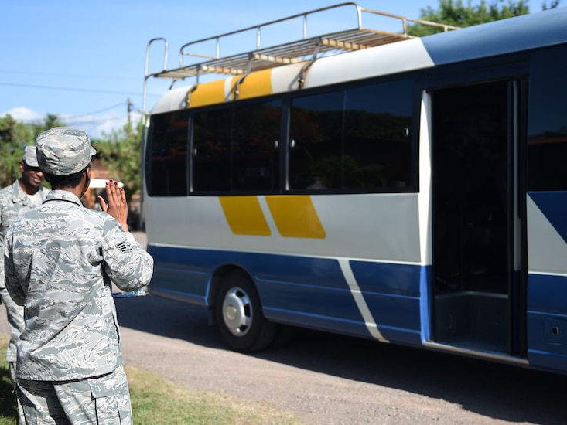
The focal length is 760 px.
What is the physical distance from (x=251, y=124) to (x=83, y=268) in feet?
18.1

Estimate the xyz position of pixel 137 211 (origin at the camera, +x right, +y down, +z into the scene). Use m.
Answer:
(-7.56, -0.06, 39.13)

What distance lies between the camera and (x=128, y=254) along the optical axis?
10.5 feet

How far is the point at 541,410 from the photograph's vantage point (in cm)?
615

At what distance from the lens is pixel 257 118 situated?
846 centimetres

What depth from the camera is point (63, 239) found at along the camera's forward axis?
315 cm

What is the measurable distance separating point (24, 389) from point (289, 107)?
208 inches

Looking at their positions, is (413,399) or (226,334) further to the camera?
(226,334)

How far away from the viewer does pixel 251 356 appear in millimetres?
8481

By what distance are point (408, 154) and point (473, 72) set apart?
0.92 metres

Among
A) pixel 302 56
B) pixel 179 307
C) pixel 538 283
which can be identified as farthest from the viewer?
pixel 179 307

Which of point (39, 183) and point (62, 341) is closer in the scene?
point (62, 341)

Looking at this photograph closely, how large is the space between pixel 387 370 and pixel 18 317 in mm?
3679

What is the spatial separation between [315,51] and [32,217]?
5.32 m

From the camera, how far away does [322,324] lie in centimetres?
758

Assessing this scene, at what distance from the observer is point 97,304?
3240mm

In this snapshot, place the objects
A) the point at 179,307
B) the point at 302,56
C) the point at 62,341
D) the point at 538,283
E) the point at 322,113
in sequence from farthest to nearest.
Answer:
the point at 179,307 > the point at 302,56 > the point at 322,113 > the point at 538,283 > the point at 62,341

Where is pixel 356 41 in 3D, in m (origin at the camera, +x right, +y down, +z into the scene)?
(0.82, -1.92, 8.50)

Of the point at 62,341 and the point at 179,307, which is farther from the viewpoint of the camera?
the point at 179,307

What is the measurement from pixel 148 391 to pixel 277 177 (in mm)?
2732

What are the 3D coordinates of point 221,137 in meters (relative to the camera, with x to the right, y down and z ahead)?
(-0.73, -0.89, 8.92)

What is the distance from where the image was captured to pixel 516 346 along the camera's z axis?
6.05m

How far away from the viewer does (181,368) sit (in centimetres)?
766
